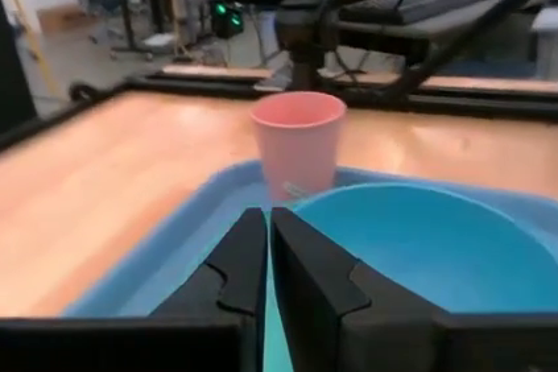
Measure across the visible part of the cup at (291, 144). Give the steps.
True size ≈ 7.4 cm
Edges: (260, 152), (338, 134)
Apparent size = √((338 − 260)² + (152 − 134)²) = 80 px
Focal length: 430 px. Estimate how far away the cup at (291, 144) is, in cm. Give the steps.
Distance from the camera = focal length × true size ÷ apparent size = 430 × 7.4 ÷ 80 = 39.8 cm
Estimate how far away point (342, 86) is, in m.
0.70
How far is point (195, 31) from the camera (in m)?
5.34
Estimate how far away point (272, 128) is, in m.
0.38
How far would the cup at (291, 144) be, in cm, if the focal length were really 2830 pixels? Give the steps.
Distance from the camera = focal length × true size ÷ apparent size = 2830 × 7.4 ÷ 80 = 261.8 cm
